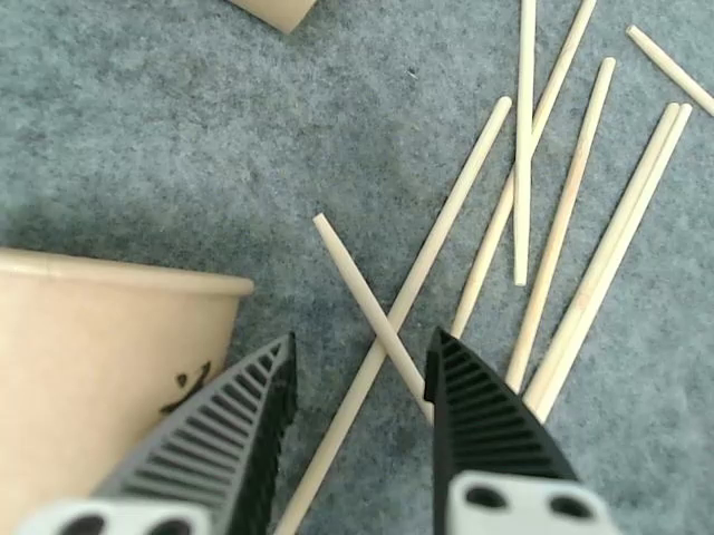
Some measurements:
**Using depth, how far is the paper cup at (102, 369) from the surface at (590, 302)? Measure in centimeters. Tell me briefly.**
Just about 15.7 cm.

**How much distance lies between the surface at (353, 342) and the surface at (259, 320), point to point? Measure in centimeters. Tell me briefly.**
Close to 3.0 cm.

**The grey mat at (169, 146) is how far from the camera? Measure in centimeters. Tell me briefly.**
I'd say 15.1 cm.

